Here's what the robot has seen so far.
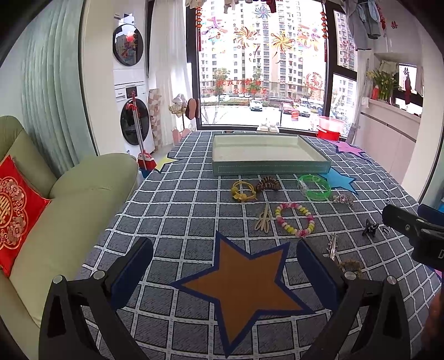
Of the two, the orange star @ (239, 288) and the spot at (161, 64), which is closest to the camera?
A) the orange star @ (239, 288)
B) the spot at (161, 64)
A

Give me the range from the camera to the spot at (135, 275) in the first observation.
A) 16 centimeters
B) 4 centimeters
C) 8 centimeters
C

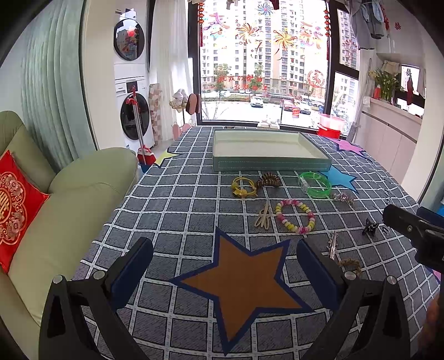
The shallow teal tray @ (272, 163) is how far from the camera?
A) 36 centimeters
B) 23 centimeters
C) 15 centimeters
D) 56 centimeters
A

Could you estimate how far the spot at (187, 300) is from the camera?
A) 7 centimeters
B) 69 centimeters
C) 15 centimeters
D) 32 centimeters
C

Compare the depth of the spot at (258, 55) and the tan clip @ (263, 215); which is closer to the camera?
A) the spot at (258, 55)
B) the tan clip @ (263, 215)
B

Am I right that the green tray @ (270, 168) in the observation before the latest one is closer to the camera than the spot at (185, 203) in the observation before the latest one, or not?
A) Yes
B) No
B

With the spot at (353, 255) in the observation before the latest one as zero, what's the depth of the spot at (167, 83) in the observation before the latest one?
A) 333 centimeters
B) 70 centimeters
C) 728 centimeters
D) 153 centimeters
D

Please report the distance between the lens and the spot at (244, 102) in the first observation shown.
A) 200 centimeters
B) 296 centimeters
A

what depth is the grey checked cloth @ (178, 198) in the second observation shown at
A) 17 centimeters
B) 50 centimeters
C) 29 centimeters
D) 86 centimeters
C

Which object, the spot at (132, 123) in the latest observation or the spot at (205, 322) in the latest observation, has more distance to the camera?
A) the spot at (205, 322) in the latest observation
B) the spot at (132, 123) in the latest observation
B

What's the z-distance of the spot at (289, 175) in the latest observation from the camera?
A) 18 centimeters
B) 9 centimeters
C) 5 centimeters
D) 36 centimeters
D

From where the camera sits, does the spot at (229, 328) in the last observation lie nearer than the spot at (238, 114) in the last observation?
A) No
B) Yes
B

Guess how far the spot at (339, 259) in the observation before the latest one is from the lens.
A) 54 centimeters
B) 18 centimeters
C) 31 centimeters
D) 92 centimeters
B

